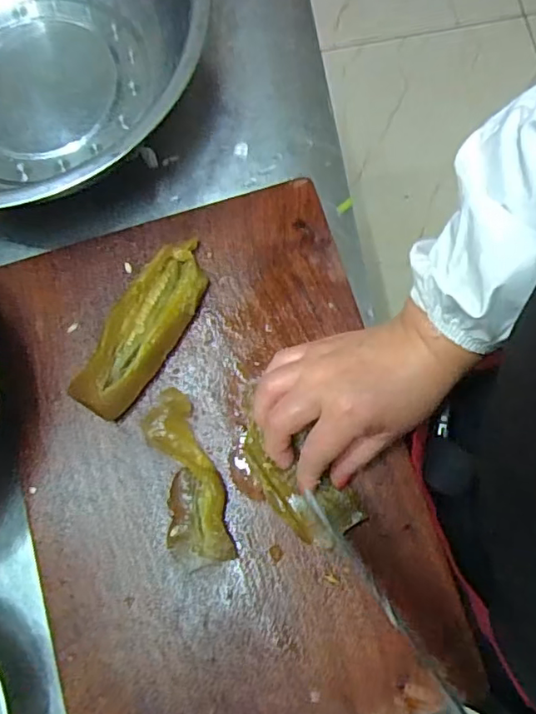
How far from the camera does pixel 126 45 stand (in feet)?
1.719

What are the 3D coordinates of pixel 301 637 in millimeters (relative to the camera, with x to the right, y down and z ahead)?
(23, 191, 384)

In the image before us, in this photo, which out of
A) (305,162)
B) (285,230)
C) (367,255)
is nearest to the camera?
(285,230)

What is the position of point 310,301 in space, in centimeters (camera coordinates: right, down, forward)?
(3.2, -4.2, 43.4)

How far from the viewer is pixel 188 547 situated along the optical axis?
39.6 cm

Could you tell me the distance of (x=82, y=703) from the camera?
0.380 metres

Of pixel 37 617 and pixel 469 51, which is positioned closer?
pixel 37 617

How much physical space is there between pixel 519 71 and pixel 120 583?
1524 millimetres

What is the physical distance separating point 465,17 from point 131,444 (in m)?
1.485

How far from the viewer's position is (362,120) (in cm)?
138.7

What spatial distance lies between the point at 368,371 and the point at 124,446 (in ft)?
0.620

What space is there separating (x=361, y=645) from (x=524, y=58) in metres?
1.513

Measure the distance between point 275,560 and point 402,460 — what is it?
113 mm

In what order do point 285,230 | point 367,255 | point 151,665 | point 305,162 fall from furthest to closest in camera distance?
1. point 367,255
2. point 305,162
3. point 285,230
4. point 151,665

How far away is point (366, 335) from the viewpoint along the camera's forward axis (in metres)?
0.379

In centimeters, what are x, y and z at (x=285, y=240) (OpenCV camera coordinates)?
(1.4, -9.2, 44.5)

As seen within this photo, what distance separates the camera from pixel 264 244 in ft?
1.454

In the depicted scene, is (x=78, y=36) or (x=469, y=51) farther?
(x=469, y=51)

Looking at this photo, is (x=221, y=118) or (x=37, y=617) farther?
(x=221, y=118)

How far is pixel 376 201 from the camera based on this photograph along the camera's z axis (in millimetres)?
1377

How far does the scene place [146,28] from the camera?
19.91 inches

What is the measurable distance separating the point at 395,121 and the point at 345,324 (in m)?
1.134

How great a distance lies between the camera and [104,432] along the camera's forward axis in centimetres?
41.9
